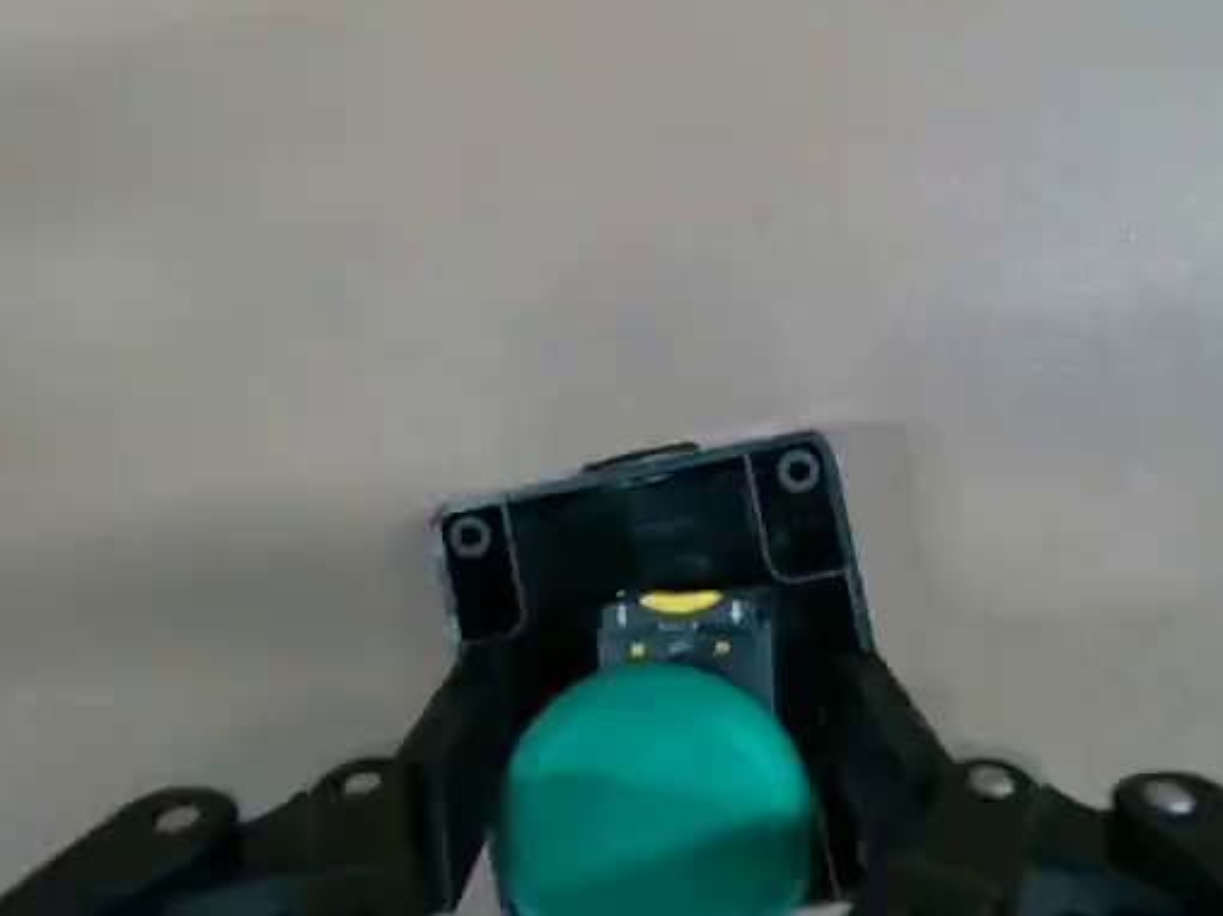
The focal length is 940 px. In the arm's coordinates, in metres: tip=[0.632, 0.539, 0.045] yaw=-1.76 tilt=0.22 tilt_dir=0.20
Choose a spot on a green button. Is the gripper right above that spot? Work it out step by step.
Green button: at (653, 798)
Where the gripper would land: (684, 670)
Gap right in the image ≈ 0.002 m
Gap up in the image ≈ -0.008 m
Image right, in the arm's axes = (cos(yaw), sin(yaw)) = (cos(-1.76), sin(-1.76)) = (-0.188, -0.982)
Image up, in the arm's axes = (-sin(yaw), cos(yaw)) = (0.982, -0.188)
Move = gap right * image right + gap up * image up = 0.002 * (-0.188, -0.982) + (-0.008) * (0.982, -0.188) = (-0.008, 0.000) m
Target = tip + move = (0.632, 0.539) + (-0.008, 0.000) = (0.624, 0.539) m
Length of the move = sqrt((-0.008)^2 + 0.000^2) = 0.008 m
Lined up (within 0.02 m)? 0.008 < 0.02, so yes
